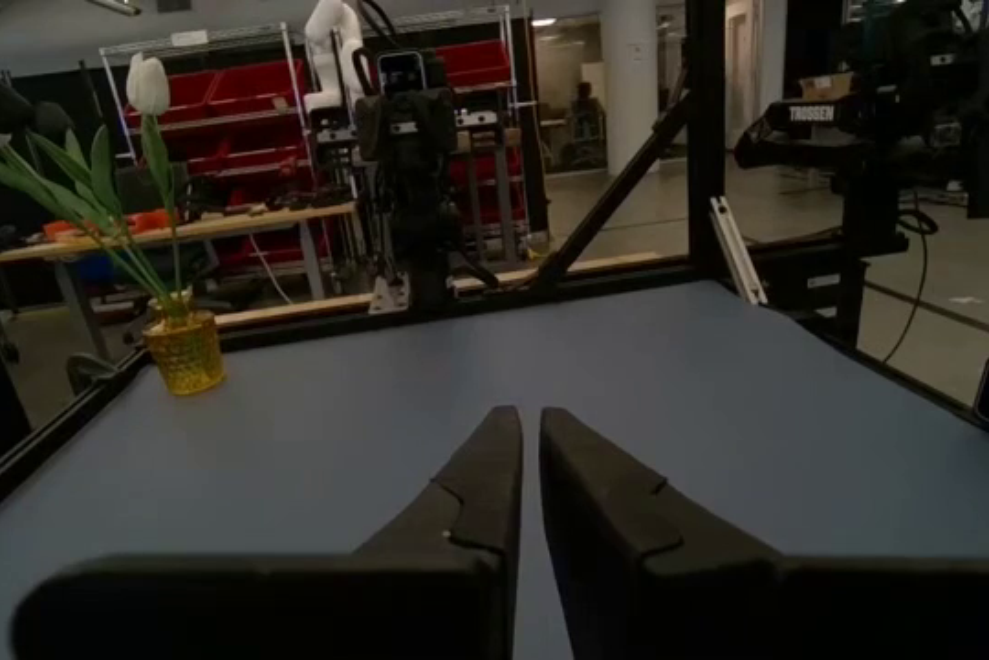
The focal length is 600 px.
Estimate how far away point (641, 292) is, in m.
0.755
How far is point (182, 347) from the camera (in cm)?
61.3
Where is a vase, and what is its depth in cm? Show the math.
Location: (180, 336)
Endpoints: (178, 316), (190, 392)
Span in the image = √((190 - 178)² + (392 - 316)²) = 77 px
True span ≈ 8.1 cm
Distance from the camera = focal length · true span / span in the image = 600 · 8.1 / 77 = 63.1 cm
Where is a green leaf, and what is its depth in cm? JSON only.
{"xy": [103, 154], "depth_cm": 54.2}
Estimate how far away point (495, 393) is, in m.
0.543
